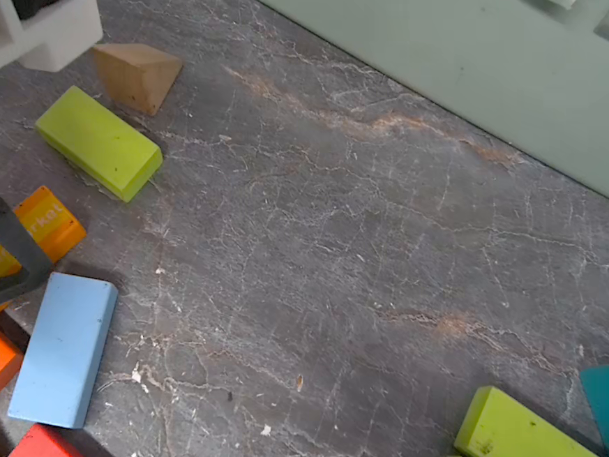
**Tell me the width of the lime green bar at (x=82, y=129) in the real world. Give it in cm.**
about 3.1 cm

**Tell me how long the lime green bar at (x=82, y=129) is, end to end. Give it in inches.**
about 2.5 in

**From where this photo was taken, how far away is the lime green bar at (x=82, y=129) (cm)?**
about 24.2 cm

